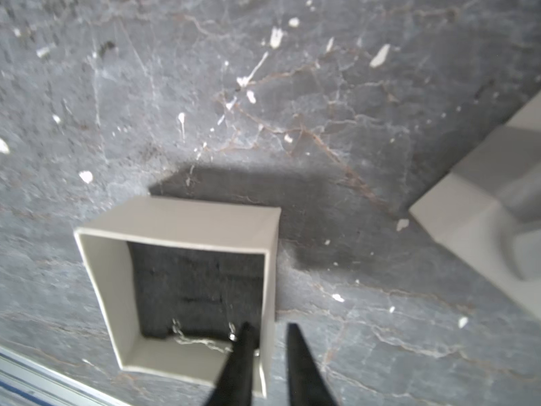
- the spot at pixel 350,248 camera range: 0.105 meters
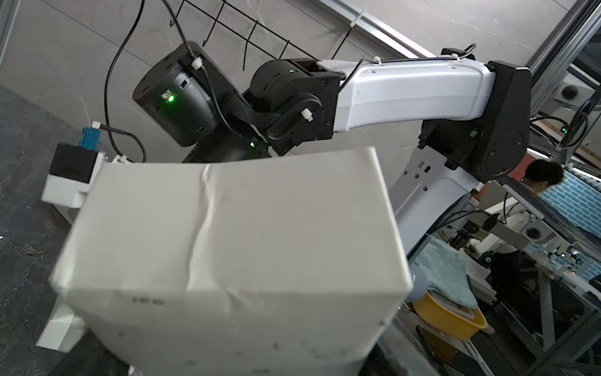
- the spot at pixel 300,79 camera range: 0.267 meters
